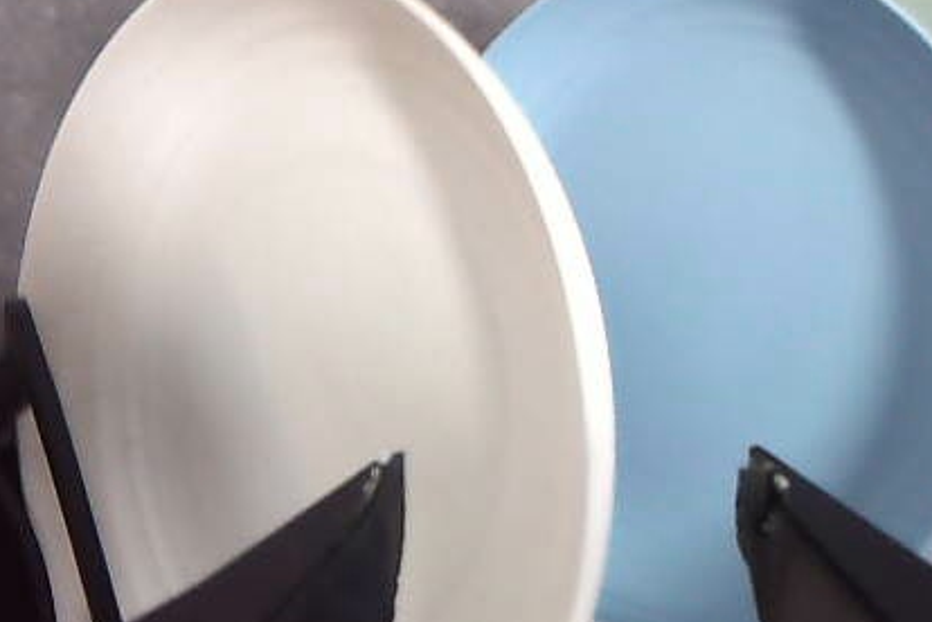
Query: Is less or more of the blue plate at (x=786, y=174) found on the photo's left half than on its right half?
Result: less
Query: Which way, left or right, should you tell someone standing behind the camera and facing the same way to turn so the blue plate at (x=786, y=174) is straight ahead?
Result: right
